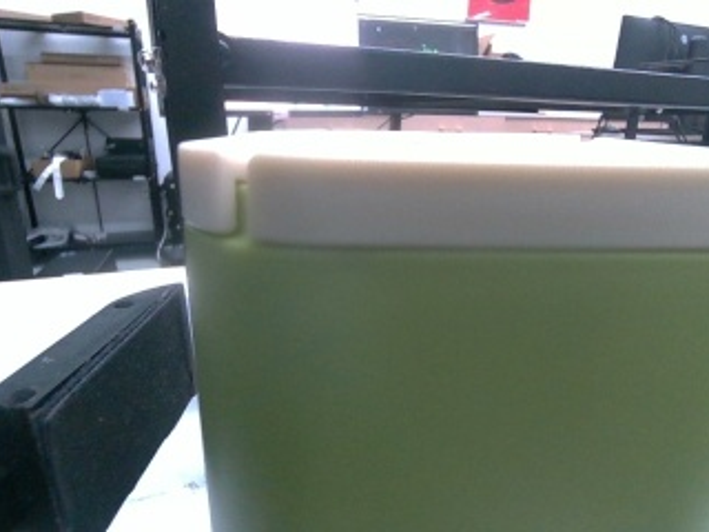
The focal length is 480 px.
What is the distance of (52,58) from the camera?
2490 mm

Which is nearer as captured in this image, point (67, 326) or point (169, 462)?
point (169, 462)

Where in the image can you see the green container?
(484, 377)

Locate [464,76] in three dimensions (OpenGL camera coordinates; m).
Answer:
(0.039, 0.066, -0.167)

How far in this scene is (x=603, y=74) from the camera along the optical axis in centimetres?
18.9

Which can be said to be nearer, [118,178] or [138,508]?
[138,508]

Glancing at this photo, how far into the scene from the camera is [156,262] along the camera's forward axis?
2.625m

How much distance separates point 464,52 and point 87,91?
1.973 metres

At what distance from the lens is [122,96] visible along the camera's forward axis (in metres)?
2.504

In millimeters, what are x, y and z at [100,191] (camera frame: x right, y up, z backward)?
(-1476, 433, -2869)

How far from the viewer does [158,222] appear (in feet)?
9.295

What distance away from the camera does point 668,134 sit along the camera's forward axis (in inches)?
72.31

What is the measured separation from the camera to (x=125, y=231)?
115.33 inches

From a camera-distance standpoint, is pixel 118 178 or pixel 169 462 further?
pixel 118 178

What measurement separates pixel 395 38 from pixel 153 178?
1.713m

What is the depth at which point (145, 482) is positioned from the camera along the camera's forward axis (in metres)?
0.179

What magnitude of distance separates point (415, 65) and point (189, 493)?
16.8 cm

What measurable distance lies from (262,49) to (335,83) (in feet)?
0.079
